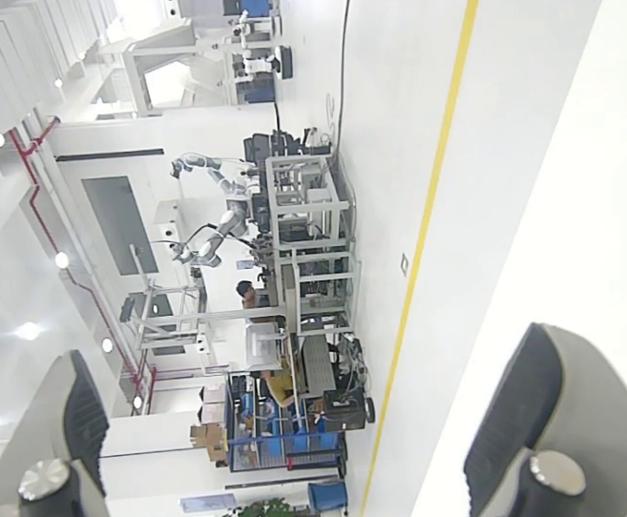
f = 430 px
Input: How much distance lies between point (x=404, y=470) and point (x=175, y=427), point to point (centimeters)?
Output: 368.1 centimeters
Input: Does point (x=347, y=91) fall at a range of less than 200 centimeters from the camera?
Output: no
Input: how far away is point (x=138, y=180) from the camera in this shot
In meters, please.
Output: 6.598 meters
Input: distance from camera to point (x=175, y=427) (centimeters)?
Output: 548.2 centimeters
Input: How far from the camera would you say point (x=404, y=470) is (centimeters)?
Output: 299.2 centimeters
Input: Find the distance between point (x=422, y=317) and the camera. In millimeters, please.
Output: 2583 millimeters
